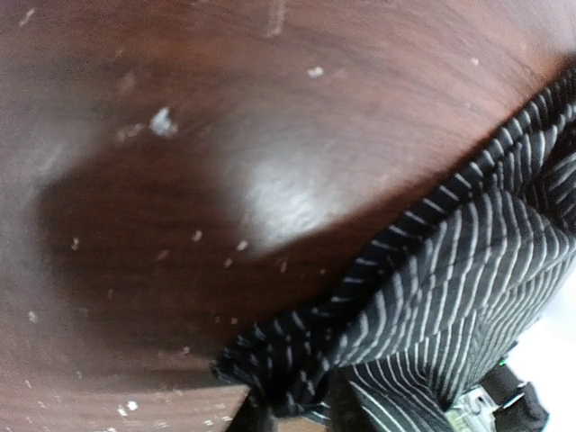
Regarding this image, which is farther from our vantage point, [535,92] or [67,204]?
[535,92]

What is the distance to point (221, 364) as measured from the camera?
0.078 meters

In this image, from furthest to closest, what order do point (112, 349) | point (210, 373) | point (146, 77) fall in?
point (210, 373), point (112, 349), point (146, 77)

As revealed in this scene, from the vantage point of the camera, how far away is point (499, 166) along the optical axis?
0.236 ft

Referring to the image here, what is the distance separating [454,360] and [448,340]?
0.024 m

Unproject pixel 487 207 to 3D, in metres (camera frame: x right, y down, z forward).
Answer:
(0.052, -0.005, 0.071)

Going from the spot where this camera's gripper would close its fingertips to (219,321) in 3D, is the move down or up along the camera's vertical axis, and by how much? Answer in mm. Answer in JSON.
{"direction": "up", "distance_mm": 29}

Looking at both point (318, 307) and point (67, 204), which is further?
point (318, 307)

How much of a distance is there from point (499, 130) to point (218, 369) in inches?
4.13

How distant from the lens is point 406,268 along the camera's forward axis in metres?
0.070

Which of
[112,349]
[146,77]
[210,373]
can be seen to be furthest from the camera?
[210,373]

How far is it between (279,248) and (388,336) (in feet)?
0.144

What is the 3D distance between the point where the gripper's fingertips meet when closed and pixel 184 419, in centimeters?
5.0

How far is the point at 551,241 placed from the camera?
0.067m

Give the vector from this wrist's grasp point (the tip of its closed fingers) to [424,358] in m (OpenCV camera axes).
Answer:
(0.059, 0.011, 0.031)

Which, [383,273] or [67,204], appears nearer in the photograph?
[67,204]

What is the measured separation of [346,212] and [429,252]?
25mm

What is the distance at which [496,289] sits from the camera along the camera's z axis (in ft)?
0.240

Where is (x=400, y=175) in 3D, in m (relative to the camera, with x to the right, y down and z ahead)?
(0.023, -0.011, 0.064)

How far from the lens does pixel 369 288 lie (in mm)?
75

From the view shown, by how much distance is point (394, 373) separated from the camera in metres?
0.116

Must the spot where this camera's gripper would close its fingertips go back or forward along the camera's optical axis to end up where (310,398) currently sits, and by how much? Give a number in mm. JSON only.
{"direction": "back", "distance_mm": 23}

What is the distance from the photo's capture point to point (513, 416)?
0.302 meters

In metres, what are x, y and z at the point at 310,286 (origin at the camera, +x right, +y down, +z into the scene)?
(0.004, 0.015, 0.073)

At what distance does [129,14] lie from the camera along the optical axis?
1.12 inches
